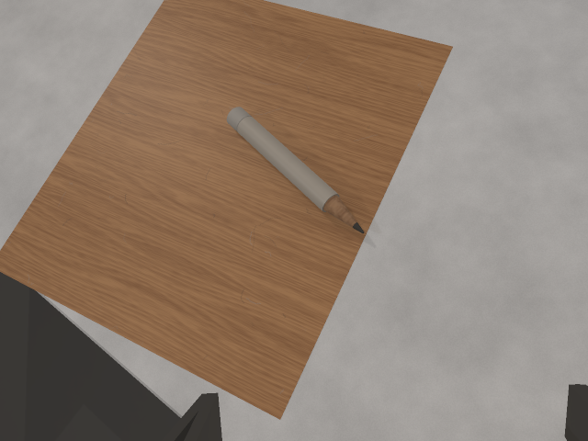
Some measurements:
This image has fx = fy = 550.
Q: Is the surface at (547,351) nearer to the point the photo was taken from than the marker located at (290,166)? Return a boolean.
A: True
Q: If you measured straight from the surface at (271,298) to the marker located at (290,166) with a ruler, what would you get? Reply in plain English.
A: About 3.8 inches, straight-line.
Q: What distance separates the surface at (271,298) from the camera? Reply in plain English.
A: That's 15.3 inches.
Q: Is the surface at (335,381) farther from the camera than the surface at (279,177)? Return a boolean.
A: False
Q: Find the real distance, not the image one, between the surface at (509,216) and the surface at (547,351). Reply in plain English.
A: Around 3.6 inches.
